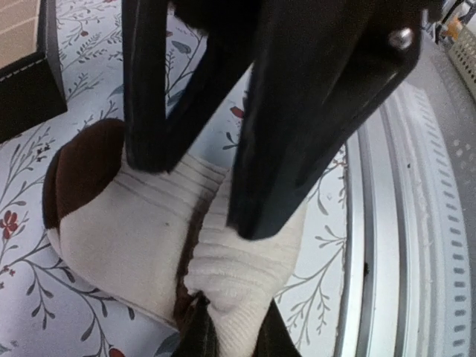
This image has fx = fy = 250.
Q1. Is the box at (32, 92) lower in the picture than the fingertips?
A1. No.

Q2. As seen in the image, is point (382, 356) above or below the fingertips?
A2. Below.

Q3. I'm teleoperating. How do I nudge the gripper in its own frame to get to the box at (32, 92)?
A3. Left by 11.9 centimeters, up by 8.3 centimeters, forward by 5.6 centimeters.

